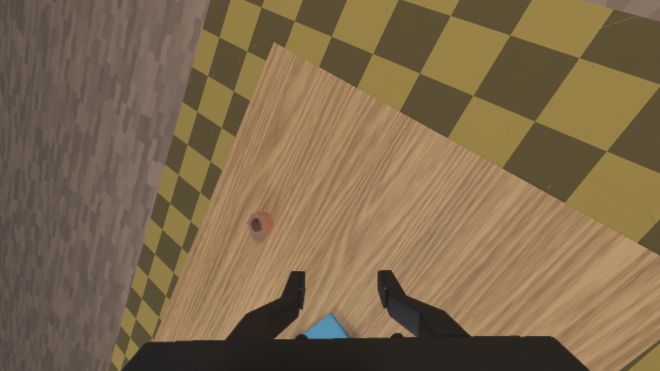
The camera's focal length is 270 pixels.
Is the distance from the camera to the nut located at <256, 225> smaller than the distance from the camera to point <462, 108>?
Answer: No.
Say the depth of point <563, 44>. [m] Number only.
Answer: 0.194
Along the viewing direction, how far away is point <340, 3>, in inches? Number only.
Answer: 10.2
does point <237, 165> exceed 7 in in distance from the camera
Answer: Yes.
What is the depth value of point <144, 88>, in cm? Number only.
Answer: 136.6
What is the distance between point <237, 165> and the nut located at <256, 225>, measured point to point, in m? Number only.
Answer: 0.077
